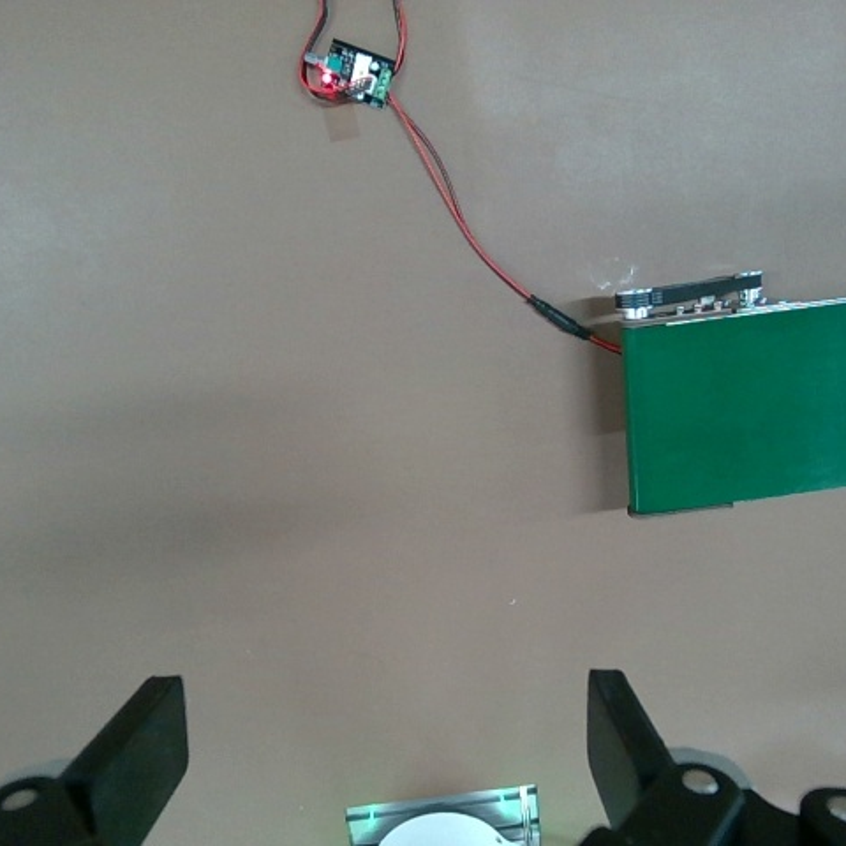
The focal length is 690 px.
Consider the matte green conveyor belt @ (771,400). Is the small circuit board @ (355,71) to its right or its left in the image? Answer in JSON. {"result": "left"}
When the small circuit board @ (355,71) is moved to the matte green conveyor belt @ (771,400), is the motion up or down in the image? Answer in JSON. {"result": "down"}
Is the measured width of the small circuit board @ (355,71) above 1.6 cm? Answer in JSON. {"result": true}
